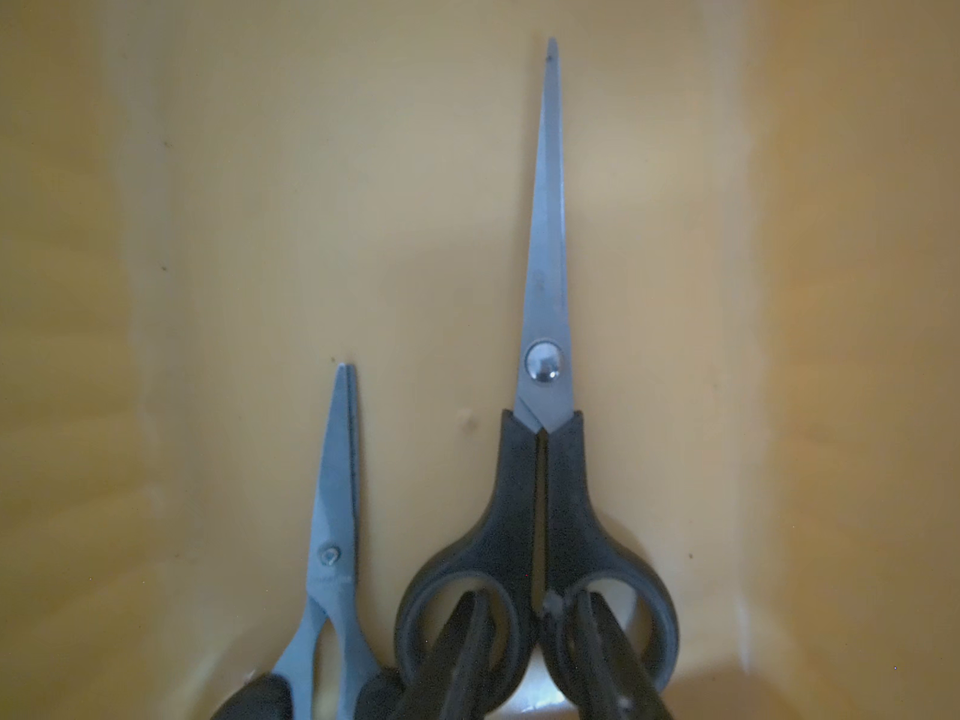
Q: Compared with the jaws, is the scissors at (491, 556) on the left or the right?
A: left
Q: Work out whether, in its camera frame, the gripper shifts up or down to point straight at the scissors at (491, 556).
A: up
